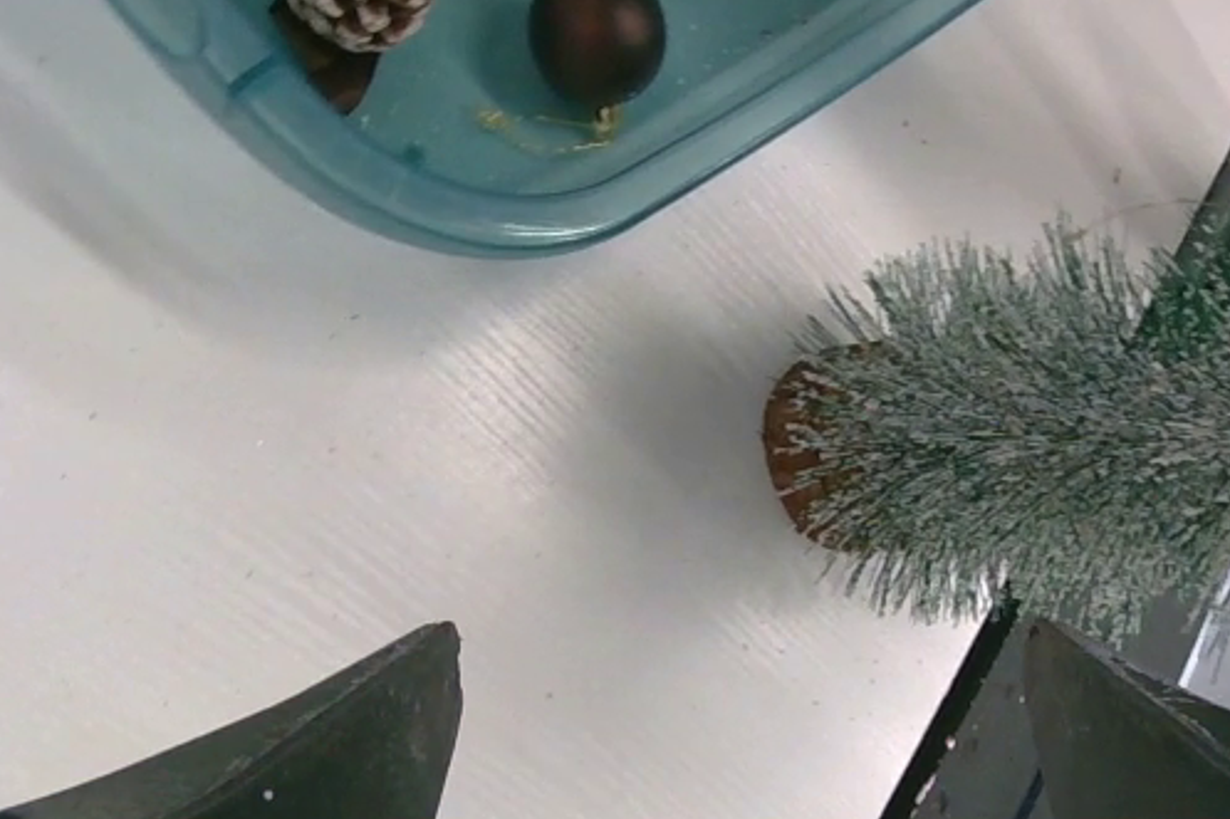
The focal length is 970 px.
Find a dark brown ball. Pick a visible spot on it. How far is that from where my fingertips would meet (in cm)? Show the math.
Where the fingertips would meet: pixel (738, 642), depth ~ 14.9 cm
Dark brown ball: pixel (597, 18), depth ~ 31.8 cm
Ahead = object depth - fingertip depth = 31.8 - 14.9 = 16.9 cm
Right of the fingertips ~ -4.9 cm
Down from the fingertips ~ -18.6 cm
Total distance = sqrt(ahead**2 + right**2 + down**2) = sqrt(16.9**2 + (-4.9)**2 + (-18.6)**2) = 25.6 cm
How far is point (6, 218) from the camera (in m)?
0.27
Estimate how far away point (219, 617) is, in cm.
28.6
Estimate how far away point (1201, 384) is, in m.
0.24
